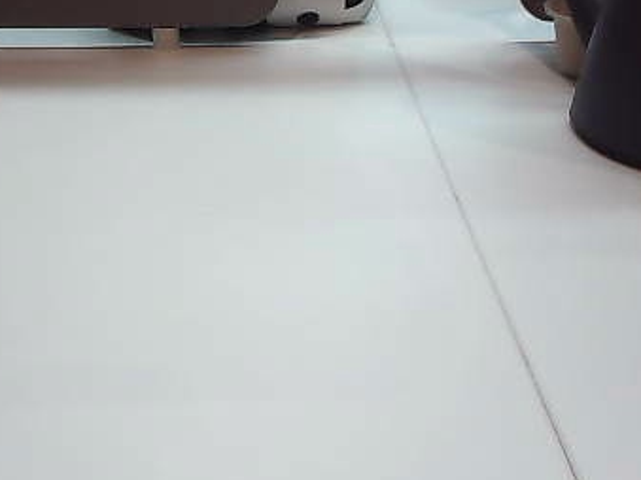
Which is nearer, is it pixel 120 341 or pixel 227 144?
pixel 120 341

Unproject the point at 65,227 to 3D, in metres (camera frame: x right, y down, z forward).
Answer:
(-0.141, -0.007, 0.467)

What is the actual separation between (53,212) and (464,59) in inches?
15.41

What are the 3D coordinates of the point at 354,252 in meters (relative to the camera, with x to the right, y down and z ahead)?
(0.018, 0.006, 0.452)

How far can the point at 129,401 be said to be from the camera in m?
0.344

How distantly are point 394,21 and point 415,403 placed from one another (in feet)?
1.803

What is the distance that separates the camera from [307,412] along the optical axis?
13.49 inches

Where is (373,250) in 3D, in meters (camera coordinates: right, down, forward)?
(0.028, 0.005, 0.454)

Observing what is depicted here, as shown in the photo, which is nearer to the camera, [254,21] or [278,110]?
[278,110]

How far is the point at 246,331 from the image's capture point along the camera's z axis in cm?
38.8

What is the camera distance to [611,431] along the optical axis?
0.340 m

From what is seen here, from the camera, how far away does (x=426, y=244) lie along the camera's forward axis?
1.514 feet

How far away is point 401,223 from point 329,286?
0.077 m

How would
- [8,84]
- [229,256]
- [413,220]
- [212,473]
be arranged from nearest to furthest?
[212,473], [229,256], [413,220], [8,84]

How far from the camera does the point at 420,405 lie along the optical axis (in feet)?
1.144

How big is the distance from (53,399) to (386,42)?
1.699ft

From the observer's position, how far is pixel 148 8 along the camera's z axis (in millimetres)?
726

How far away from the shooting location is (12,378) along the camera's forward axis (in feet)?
1.159

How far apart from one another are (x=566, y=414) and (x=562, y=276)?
0.344 feet

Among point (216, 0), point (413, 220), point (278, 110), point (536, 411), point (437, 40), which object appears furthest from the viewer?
point (437, 40)

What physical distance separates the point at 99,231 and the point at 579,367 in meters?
0.255

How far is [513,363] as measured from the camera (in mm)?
374

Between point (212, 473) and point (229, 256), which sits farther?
point (229, 256)
